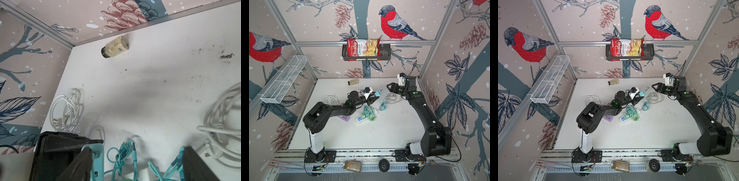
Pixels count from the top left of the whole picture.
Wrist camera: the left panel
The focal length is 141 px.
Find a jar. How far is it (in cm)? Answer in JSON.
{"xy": [114, 48], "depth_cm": 51.8}
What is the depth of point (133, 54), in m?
0.503
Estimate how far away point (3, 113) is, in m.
0.633
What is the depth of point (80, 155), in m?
0.082
